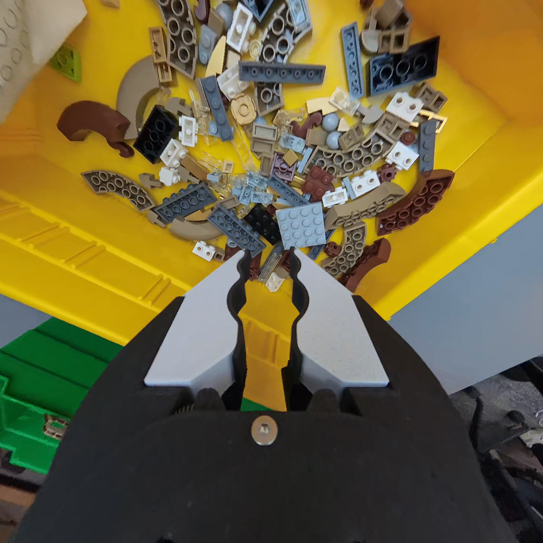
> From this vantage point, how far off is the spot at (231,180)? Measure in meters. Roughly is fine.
The camera is 0.16m from the spot at (231,180).
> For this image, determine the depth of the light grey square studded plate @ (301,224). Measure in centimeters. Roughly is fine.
Depth: 16cm.
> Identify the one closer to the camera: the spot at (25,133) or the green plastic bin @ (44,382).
The spot at (25,133) is nearer.
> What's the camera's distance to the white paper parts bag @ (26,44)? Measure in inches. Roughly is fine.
Estimated at 4in.
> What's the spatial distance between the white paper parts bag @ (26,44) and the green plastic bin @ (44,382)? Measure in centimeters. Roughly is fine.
About 22cm, straight-line.
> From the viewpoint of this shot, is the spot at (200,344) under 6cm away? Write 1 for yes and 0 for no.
0
